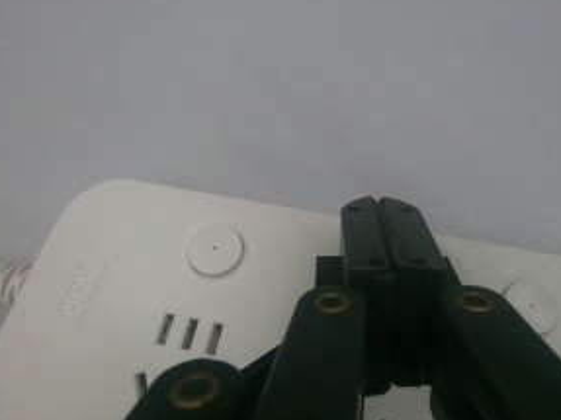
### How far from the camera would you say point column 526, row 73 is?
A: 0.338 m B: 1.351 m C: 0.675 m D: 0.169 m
D

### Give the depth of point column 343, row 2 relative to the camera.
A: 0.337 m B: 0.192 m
B

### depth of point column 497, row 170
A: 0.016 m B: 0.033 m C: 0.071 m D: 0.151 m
D

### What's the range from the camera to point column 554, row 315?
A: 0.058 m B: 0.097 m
B

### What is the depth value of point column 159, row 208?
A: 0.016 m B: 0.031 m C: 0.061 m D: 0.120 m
D

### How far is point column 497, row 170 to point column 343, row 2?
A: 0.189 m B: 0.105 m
B

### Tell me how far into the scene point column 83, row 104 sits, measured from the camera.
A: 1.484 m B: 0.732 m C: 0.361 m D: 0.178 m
D

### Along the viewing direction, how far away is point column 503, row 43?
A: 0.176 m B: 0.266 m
A

